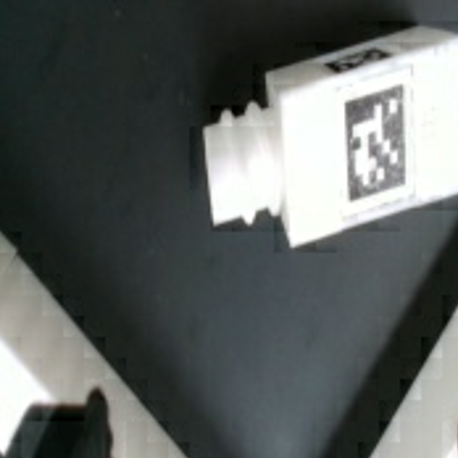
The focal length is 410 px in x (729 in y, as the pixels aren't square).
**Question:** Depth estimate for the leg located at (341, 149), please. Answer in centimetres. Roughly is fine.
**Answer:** around 14 cm

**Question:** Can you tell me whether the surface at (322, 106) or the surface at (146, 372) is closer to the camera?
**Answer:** the surface at (322, 106)

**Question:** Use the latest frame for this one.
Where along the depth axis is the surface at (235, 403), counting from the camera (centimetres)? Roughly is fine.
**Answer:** around 18 cm

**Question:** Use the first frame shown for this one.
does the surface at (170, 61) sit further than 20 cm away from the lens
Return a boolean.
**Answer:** false

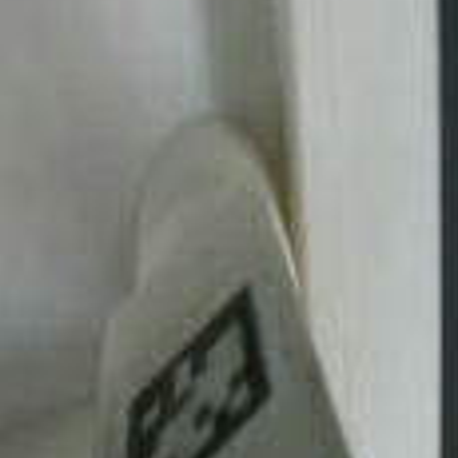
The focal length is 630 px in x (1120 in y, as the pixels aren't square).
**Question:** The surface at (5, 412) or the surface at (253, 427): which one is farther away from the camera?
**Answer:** the surface at (5, 412)

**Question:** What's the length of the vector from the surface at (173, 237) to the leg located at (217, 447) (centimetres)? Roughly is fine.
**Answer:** around 5 cm

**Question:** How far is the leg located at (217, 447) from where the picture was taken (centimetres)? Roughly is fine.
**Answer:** around 7 cm

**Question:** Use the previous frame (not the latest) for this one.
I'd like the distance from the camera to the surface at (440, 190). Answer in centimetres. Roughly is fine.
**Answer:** around 14 cm

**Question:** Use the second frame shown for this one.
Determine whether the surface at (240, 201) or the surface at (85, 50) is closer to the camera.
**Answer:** the surface at (240, 201)

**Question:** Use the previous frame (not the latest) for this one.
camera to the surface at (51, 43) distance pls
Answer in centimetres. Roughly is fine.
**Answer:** around 15 cm

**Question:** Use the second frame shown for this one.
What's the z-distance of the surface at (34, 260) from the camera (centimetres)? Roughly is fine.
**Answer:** around 15 cm

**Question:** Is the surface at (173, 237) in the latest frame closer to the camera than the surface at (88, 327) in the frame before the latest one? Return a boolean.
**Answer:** true

